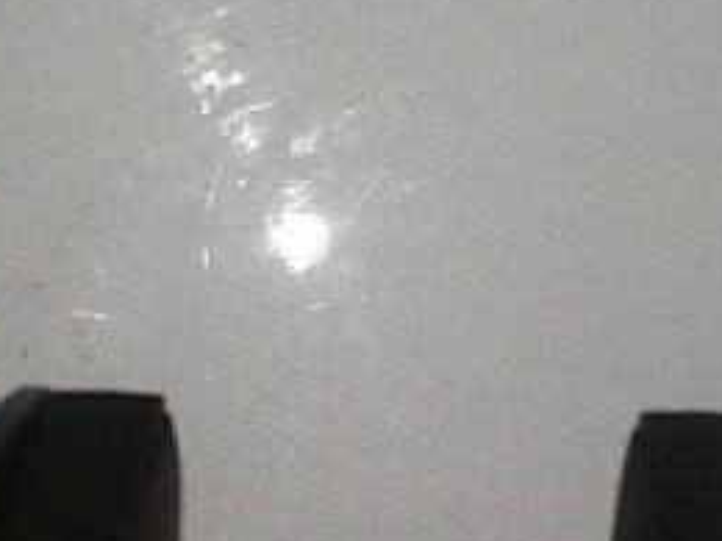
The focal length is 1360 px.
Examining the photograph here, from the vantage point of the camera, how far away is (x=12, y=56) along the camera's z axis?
42.9 centimetres

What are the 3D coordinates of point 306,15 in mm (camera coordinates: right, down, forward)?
(-17, -81, 429)

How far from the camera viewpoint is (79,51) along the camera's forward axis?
0.43m

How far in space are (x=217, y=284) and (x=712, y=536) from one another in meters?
0.30

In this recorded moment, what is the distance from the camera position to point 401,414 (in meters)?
0.36

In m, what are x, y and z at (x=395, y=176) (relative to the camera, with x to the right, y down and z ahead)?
(0.010, -0.028, 0.397)

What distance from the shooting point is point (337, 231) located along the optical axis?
39.0 centimetres

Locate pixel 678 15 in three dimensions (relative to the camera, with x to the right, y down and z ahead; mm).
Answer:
(99, -80, 418)

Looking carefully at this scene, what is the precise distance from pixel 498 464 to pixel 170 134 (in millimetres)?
142

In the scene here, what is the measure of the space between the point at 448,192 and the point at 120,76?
11.1cm

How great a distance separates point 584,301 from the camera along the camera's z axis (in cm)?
37.4

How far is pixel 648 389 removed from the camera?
1.182ft

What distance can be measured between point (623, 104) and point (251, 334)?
0.13m

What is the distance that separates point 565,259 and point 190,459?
0.380 feet

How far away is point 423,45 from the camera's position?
1.376 feet

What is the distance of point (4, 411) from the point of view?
0.11 metres

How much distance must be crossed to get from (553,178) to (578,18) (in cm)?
6.0

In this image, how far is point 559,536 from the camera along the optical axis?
1.127 ft
